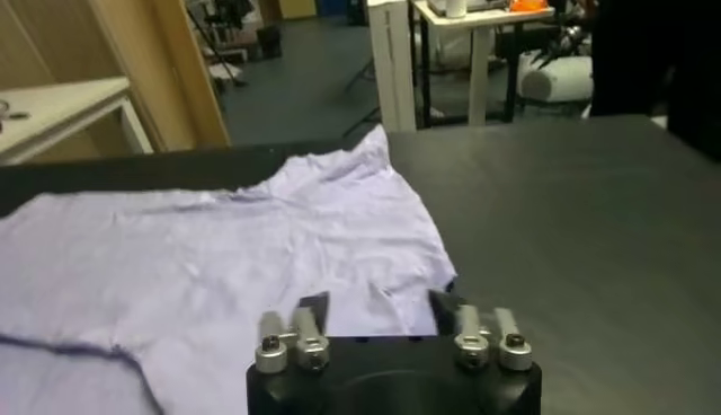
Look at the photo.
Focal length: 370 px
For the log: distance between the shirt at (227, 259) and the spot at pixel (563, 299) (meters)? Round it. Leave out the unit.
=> 0.30
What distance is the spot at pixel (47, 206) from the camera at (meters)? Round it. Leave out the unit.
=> 0.50
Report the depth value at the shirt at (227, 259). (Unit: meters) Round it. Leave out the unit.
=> 0.36
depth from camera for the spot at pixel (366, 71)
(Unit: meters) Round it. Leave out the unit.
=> 3.56
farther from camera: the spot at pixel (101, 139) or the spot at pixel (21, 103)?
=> spot at pixel (101, 139)
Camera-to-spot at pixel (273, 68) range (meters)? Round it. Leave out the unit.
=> 4.27
